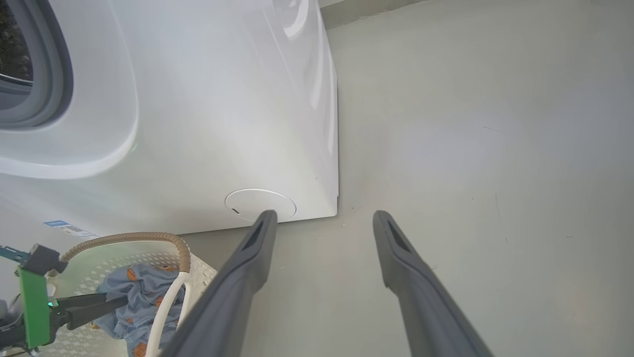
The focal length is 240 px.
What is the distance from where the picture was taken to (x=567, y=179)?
301 millimetres

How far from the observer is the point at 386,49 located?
595 mm

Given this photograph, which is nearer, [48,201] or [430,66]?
[48,201]

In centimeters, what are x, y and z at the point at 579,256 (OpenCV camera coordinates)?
(28.9, 9.0, 25.2)

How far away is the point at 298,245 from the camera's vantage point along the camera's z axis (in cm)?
37.8

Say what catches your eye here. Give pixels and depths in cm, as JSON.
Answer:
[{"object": "white washing machine", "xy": [197, 99], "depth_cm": 19.7}]

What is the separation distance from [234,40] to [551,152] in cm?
42.2

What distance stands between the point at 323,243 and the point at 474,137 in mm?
293

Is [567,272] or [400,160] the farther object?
[400,160]

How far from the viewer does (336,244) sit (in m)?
0.359

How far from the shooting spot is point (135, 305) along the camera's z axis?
316mm

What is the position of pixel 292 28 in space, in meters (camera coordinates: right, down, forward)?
(-0.027, -0.159, 0.261)

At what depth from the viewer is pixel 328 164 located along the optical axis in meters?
0.328

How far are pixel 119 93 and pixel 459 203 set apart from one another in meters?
0.409

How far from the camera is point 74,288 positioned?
1.123ft

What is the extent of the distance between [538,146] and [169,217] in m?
0.575

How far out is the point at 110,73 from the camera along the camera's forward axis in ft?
0.642

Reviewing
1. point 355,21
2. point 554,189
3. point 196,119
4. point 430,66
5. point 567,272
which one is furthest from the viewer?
point 355,21
